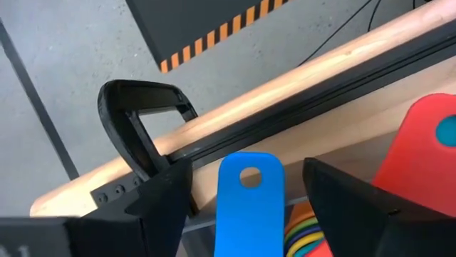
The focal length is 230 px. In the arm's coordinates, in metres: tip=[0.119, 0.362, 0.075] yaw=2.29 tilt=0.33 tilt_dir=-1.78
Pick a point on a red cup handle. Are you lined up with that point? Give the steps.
Red cup handle: at (420, 153)
Where the gripper would land: (252, 167)
Gap right in the image ≈ 0.061 m
Gap up in the image ≈ 0.013 m
Image right, in the arm's axes = (cos(yaw), sin(yaw)) = (cos(2.29), sin(2.29)) = (-0.659, 0.752)
Image up, in the arm's axes = (-sin(yaw), cos(yaw)) = (-0.752, -0.659)
Move = gap right × image right + gap up × image up = 0.061 × (-0.659, 0.752) + 0.013 × (-0.752, -0.659) = (-0.050, 0.037) m
Goal = tip + move = (0.119, 0.362) + (-0.050, 0.037) = (0.069, 0.399) m
Distance to move = √((-0.050)² + 0.037²) = 0.062 m
Lined up (within 0.02 m)? 0.062 ≥ 0.02, so no
